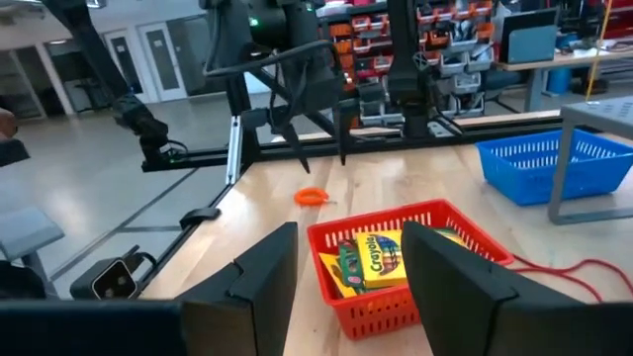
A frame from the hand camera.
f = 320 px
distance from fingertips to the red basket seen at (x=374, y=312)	17cm
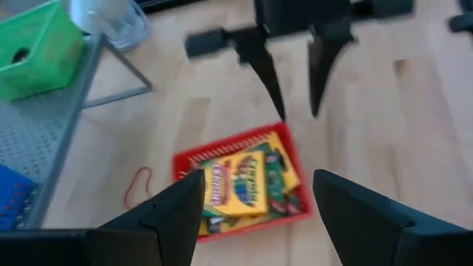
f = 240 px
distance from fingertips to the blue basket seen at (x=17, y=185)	26cm
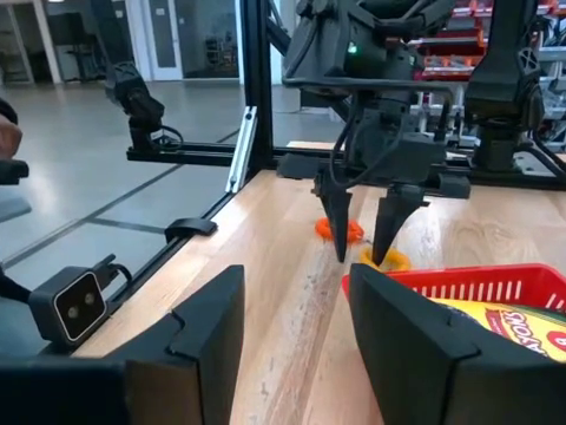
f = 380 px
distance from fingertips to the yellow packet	21cm
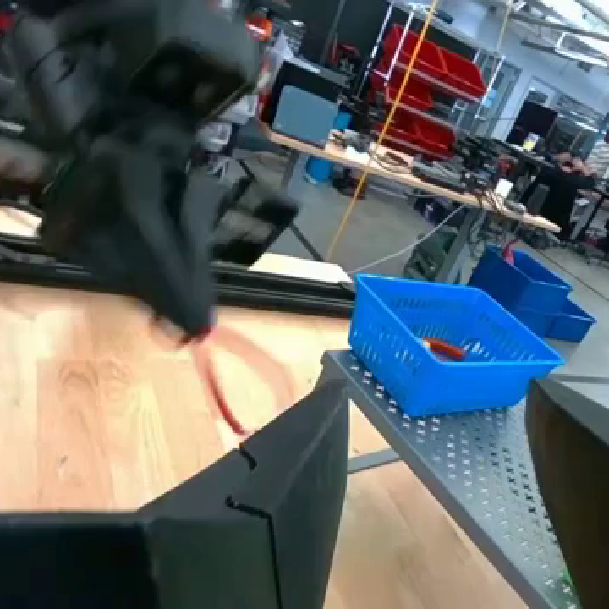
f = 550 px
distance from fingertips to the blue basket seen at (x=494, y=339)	40cm
